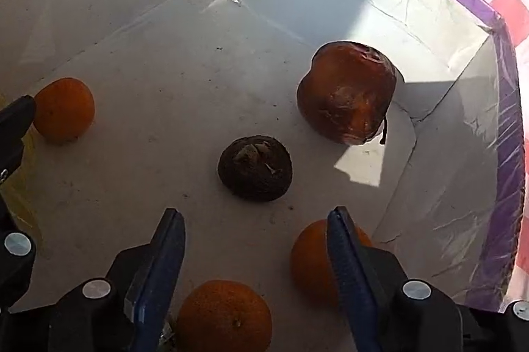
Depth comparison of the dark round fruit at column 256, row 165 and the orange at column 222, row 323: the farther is the dark round fruit.
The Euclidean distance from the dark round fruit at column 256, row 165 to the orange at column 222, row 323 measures 9.0 cm.
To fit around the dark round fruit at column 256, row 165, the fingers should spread 4.1 cm.
